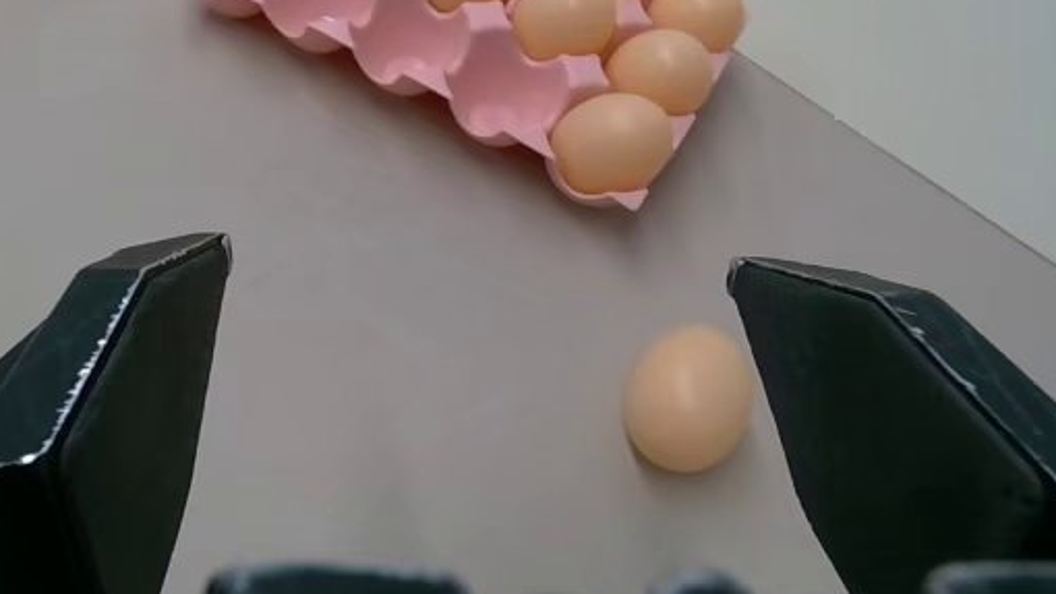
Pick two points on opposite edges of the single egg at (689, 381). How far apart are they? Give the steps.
Physical span: about 4.6 cm
Opposite edges: (689, 323), (689, 472)
Apparent span = 472 - 323 = 149 px
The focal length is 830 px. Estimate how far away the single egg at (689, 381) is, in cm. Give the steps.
Depth = focal length * physical span / apparent span = 830 * 4.6 / 149 = 25.6 cm
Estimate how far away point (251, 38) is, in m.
0.359
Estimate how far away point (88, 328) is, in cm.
6.7
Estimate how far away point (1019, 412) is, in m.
0.062
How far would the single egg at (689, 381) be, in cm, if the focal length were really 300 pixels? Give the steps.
Depth = focal length * physical span / apparent span = 300 * 4.6 / 149 = 9.3 cm
